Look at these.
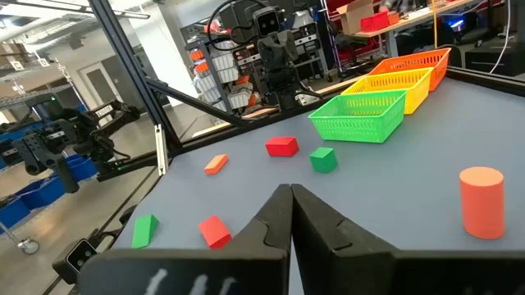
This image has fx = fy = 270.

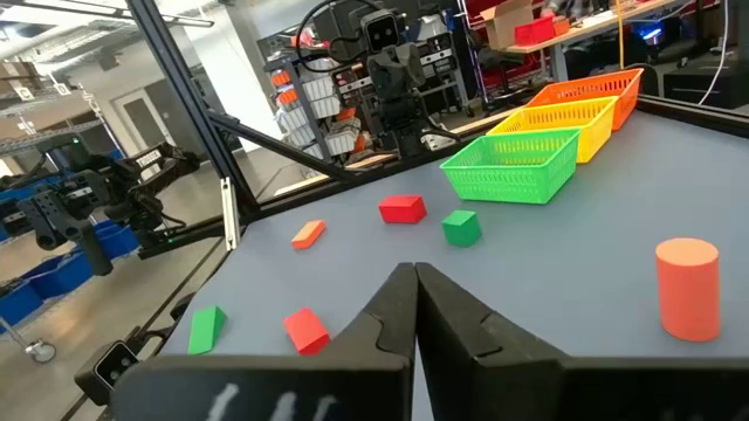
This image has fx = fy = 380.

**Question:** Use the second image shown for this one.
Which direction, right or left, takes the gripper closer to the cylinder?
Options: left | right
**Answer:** right

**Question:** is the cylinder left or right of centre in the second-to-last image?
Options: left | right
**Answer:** right

